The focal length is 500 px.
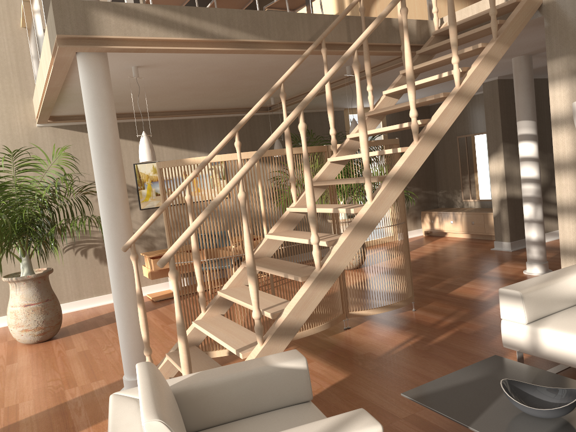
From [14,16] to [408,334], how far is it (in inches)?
229

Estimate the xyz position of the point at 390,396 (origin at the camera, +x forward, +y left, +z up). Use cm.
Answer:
(309, -64, -112)

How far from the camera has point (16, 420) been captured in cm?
338

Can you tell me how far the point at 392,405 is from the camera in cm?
297

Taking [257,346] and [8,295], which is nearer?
[257,346]

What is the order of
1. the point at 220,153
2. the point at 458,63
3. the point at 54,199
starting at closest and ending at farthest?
the point at 458,63
the point at 54,199
the point at 220,153

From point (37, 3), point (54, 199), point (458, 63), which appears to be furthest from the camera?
point (54, 199)

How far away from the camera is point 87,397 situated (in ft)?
11.9

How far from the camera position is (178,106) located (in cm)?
655

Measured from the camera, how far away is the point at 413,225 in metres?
9.20

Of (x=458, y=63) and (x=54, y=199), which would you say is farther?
(x=54, y=199)

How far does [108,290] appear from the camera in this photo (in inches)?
261

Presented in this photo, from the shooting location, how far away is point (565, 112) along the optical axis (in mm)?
3735

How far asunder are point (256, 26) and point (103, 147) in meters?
1.46

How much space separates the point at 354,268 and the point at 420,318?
244cm

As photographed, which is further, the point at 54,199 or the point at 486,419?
the point at 54,199

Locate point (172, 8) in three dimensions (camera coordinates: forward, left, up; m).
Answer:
(3.49, 0.81, 1.45)

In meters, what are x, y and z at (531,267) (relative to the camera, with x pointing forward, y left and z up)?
(5.59, -2.73, -0.58)

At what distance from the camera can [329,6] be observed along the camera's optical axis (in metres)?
6.07

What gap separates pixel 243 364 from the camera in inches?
92.6

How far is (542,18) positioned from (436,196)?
5.78 m

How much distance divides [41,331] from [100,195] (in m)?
2.40

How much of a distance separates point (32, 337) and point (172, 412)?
398 cm
